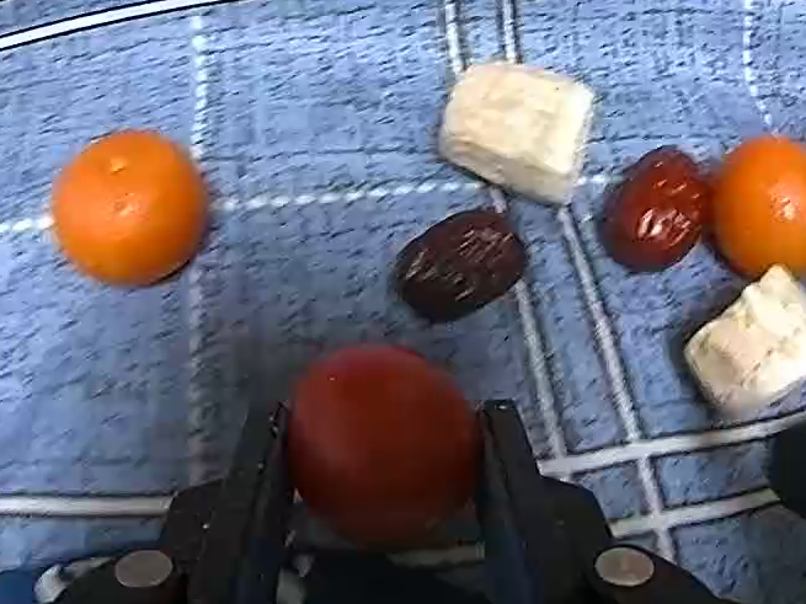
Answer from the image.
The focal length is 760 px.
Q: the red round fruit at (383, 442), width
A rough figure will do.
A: The span of the red round fruit at (383, 442) from edge to edge is 29 mm.
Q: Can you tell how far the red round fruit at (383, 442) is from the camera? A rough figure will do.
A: The image puts the red round fruit at (383, 442) at a depth of 104 mm.
